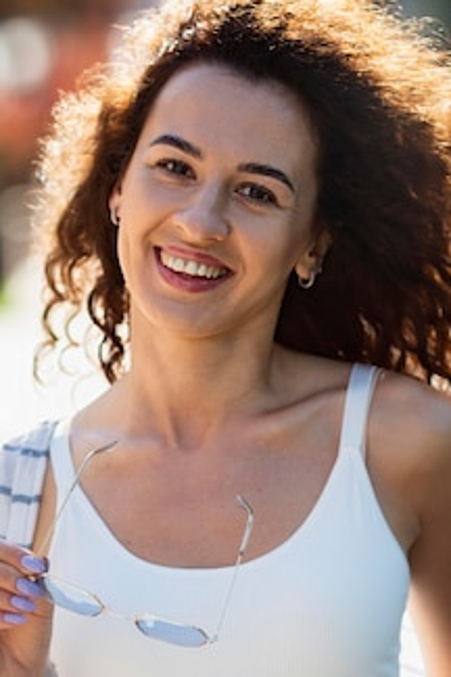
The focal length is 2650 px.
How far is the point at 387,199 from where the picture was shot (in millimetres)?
3206

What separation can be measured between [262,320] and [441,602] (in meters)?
0.39

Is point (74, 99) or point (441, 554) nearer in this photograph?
point (441, 554)

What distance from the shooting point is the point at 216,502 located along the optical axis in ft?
9.70

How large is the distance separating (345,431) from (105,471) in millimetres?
285

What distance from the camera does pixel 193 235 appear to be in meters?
2.95

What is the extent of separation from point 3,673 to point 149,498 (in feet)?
0.88

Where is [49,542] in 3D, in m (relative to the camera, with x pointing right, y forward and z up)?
(-0.20, 2.98, -0.23)

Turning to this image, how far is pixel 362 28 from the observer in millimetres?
3183

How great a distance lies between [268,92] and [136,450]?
1.43 ft

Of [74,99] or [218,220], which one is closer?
[218,220]

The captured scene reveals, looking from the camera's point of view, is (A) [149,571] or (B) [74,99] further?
(B) [74,99]

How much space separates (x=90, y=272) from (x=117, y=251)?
0.17 metres

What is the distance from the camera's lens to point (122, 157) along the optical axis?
331 cm

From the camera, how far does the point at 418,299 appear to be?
3.29 metres

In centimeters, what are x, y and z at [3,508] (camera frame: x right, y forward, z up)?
(-25, 303, -19)

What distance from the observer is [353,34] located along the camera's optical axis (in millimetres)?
3161

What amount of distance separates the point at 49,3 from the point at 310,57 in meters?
27.9

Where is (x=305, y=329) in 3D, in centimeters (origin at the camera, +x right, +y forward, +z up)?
(10, 331, 1)

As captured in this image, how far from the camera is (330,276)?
327 cm

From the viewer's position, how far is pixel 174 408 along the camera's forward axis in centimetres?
306
